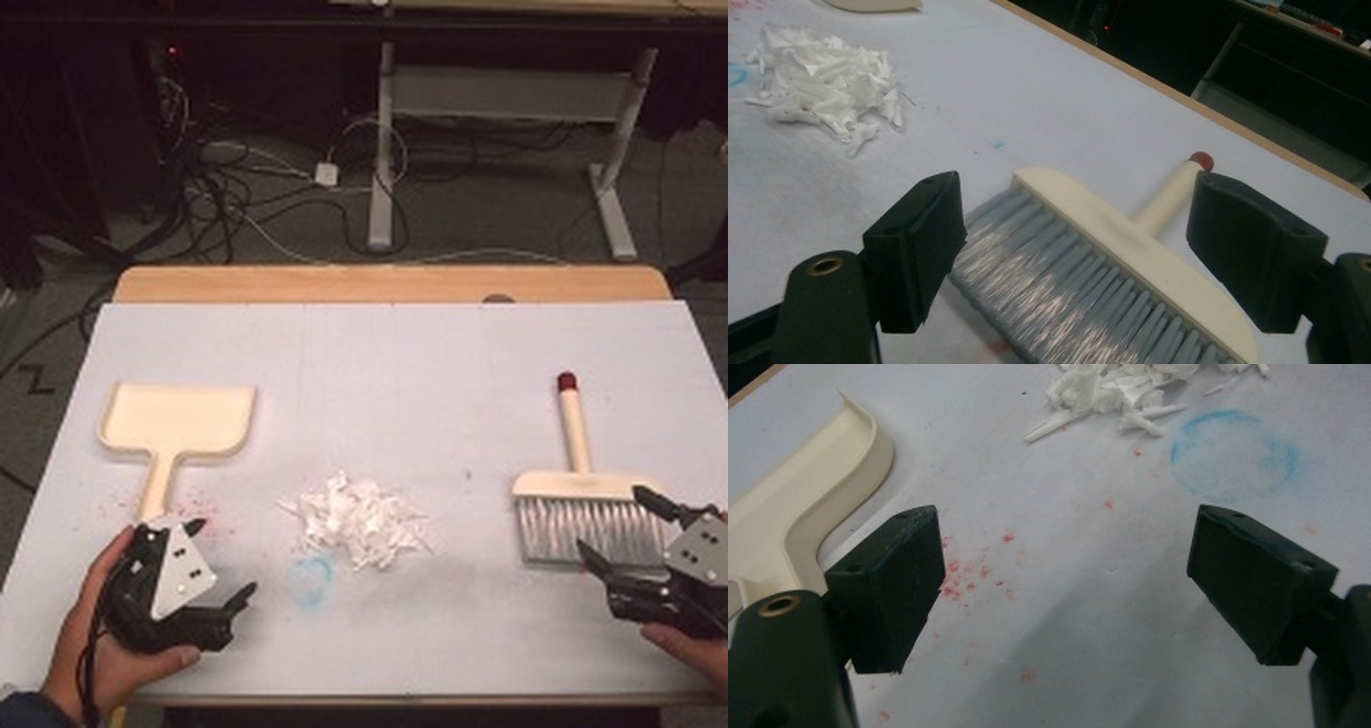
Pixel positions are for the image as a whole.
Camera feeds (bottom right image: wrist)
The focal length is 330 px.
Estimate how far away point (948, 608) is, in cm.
13.7
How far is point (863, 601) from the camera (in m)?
0.071
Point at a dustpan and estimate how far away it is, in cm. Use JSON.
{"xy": [803, 493], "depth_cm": 20.4}
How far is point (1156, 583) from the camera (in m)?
0.118
